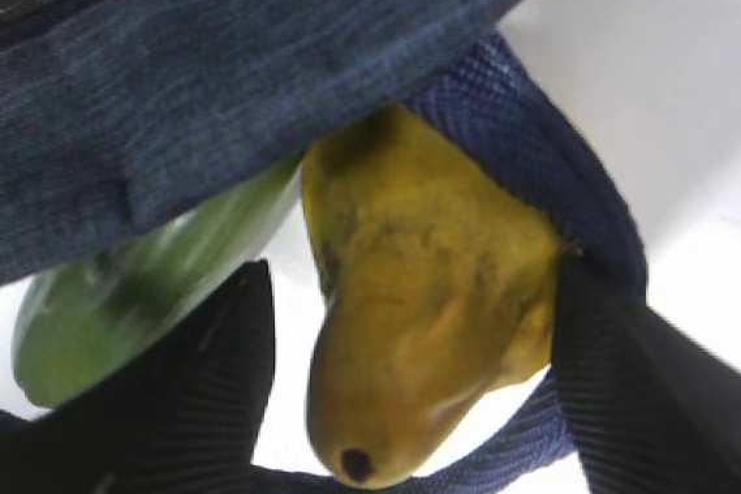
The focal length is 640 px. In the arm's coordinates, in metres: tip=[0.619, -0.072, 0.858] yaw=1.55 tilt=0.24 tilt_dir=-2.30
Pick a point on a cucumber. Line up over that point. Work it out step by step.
Cucumber: pixel (91, 312)
Where the gripper would land: (413, 302)
Gap right in the picture ≈ -0.063 m
Gap up in the picture ≈ -0.004 m
Picture right, in the arm's axes = (cos(yaw), sin(yaw)) = (cos(1.55), sin(1.55)) = (0.021, 1.000)
Picture up, in the arm's axes = (-sin(yaw), cos(yaw)) = (-1.000, 0.021)
Move = gap right · picture right + gap up · picture up = -0.063 · (0.021, 1.000) + (-0.004) · (-1.000, 0.021) = (0.003, -0.063) m
Target = tip + move = (0.619, -0.072) + (0.003, -0.063) = (0.622, -0.135) m
Distance to move = √(0.003² + (-0.063)²) = 0.063 m
Already lined up (within 0.02 m)? 0.063 ≥ 0.02, so no
